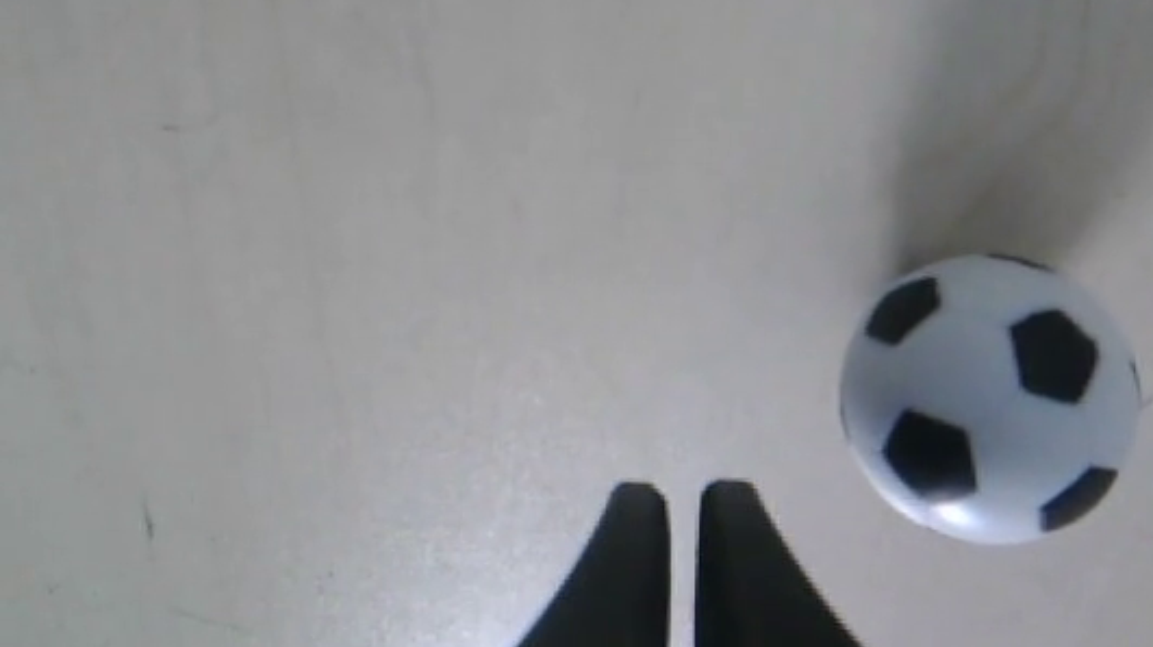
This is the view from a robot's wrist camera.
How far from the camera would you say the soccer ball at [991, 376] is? About 119 millimeters.
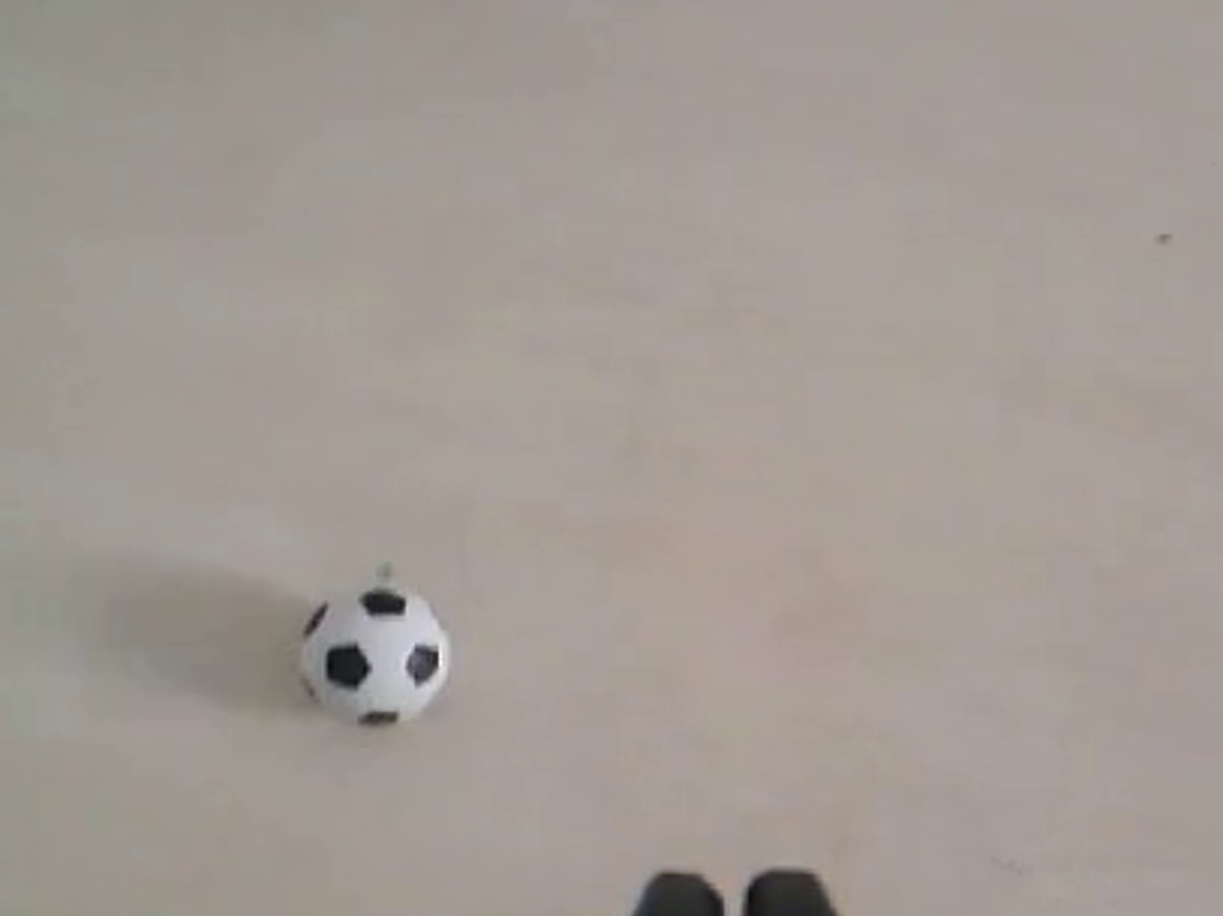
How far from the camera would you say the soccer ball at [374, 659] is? About 349 millimeters.
